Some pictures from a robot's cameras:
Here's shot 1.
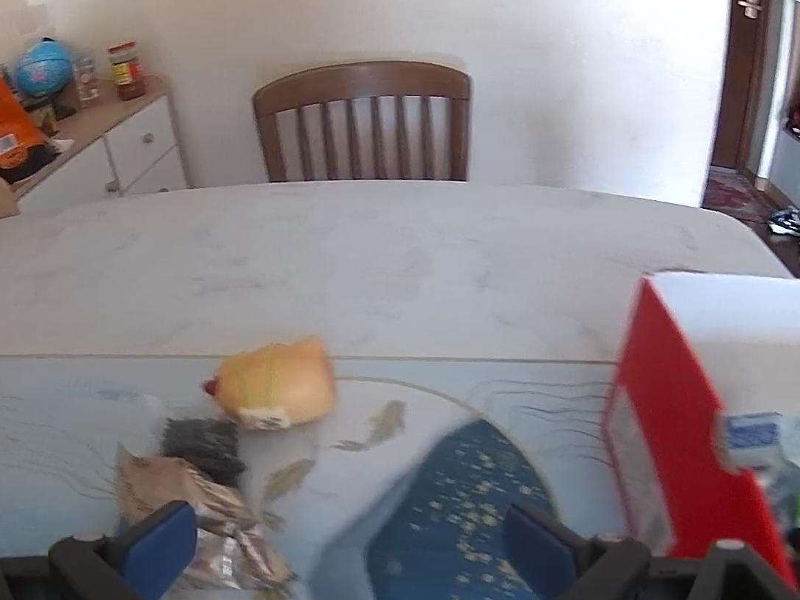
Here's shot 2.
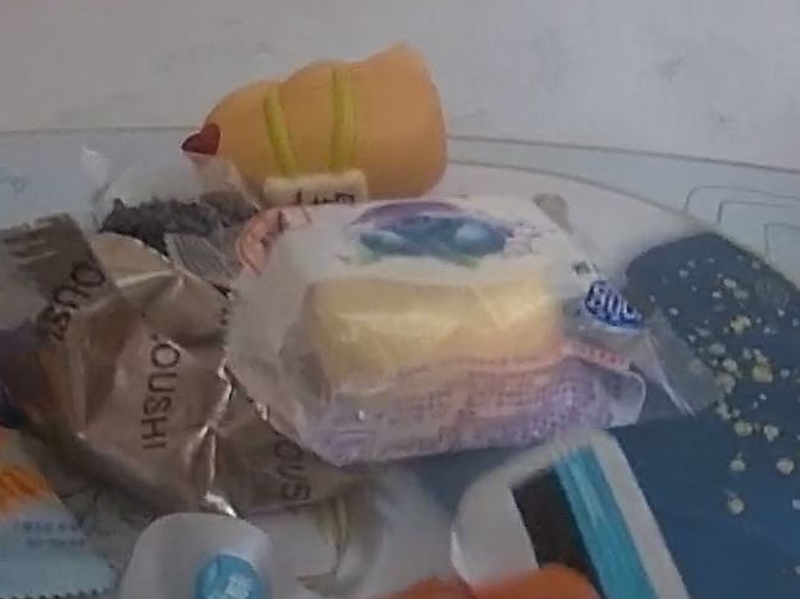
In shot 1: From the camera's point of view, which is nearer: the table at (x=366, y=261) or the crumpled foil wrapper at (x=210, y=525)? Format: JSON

{"estimate": "crumpled foil wrapper"}

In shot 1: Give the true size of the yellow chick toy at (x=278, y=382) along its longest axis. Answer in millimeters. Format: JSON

{"estimate_mm": 69}

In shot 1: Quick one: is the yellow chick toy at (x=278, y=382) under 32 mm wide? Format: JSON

{"estimate": false}

